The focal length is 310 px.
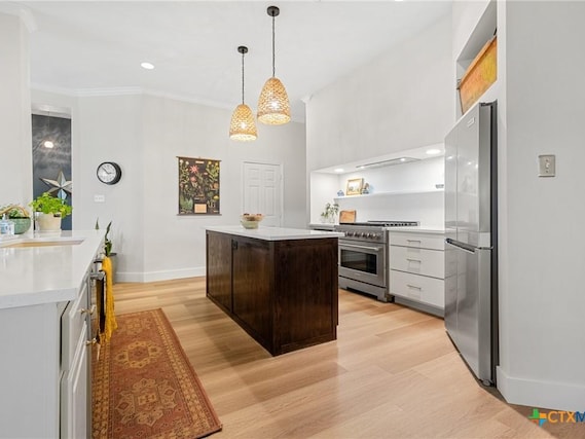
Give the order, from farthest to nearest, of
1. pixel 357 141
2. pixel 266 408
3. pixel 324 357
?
pixel 357 141 → pixel 324 357 → pixel 266 408

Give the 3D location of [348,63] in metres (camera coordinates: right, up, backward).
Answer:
(0.72, 2.03, -4.02)

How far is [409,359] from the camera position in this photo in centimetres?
224

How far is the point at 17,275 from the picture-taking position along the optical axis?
872 mm

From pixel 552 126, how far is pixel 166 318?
3.39 metres

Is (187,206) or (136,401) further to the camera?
(187,206)

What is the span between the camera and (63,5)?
2811 mm

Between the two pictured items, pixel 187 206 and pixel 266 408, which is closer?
pixel 266 408

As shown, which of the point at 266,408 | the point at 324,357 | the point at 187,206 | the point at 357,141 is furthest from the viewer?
the point at 187,206

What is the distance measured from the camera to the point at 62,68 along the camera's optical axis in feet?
13.0

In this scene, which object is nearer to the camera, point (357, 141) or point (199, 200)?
point (357, 141)

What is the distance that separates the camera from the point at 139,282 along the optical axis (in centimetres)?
469

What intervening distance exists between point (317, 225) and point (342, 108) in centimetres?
174

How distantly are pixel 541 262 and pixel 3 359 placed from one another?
229cm

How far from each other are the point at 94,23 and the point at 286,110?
218 cm

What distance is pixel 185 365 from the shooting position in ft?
7.03

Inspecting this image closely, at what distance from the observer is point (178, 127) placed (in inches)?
197

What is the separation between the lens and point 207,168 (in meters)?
5.26

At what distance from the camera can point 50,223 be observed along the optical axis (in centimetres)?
271

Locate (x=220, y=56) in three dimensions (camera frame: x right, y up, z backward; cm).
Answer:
(-89, 201, -377)

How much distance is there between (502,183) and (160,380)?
240cm

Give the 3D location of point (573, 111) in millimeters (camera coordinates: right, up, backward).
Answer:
(1510, 581, -1684)

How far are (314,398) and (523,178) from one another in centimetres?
172
